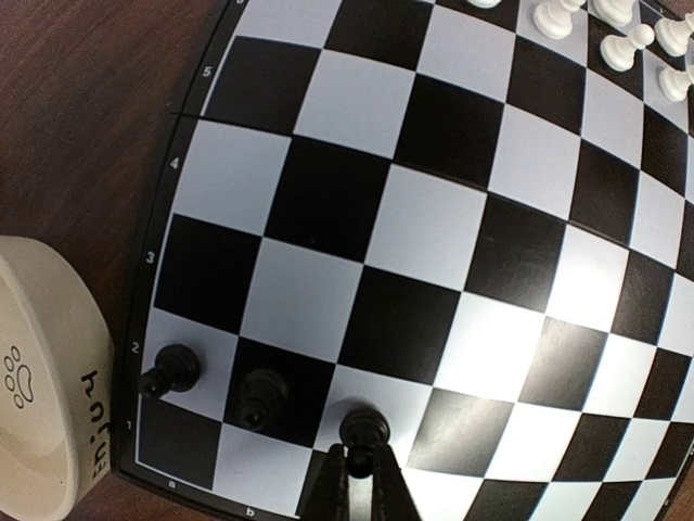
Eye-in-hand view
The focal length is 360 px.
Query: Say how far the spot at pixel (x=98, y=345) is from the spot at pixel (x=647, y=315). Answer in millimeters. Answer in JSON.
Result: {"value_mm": 214}
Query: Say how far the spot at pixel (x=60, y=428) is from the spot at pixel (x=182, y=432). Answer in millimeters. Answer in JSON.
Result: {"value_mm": 72}
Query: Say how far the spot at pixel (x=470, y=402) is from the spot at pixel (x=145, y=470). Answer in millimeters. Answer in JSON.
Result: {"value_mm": 123}
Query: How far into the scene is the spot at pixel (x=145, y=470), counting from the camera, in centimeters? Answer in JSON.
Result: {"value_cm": 11.0}
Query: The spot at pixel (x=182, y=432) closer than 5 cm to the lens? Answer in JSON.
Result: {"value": false}
